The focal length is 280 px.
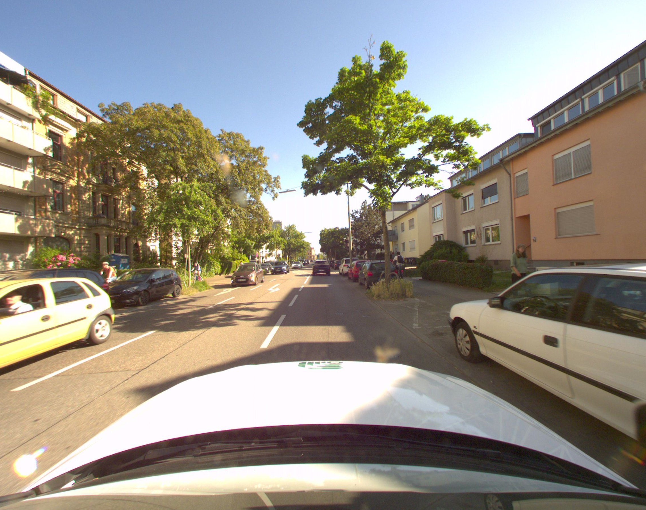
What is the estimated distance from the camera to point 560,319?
8.26 feet

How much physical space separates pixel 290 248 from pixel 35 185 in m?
57.5

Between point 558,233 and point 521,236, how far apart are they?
10.7 ft

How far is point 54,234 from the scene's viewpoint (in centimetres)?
1822

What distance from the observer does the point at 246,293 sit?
1373cm

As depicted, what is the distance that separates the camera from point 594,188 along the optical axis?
1376cm

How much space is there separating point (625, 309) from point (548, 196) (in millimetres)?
18309

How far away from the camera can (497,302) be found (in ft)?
11.4

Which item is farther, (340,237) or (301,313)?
(340,237)

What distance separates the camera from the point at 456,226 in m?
27.3

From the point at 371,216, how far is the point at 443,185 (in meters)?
37.8

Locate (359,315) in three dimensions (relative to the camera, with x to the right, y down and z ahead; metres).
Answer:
(0.98, 1.65, 7.55)

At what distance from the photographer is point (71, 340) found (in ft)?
15.6

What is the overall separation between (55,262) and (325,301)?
1874cm

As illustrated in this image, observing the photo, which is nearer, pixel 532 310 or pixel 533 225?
pixel 532 310

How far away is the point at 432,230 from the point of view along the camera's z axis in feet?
101

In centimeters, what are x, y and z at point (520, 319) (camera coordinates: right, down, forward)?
(207, 67, 295)

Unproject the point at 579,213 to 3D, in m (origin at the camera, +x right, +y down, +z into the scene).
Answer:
(13.45, -2.17, 14.83)

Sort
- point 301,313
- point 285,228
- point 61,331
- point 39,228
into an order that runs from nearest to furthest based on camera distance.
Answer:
point 61,331 → point 301,313 → point 39,228 → point 285,228

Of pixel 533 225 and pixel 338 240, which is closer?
pixel 533 225

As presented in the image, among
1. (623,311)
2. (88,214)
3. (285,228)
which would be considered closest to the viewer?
(623,311)

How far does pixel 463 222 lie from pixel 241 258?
105ft

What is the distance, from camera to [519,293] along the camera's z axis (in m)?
3.07
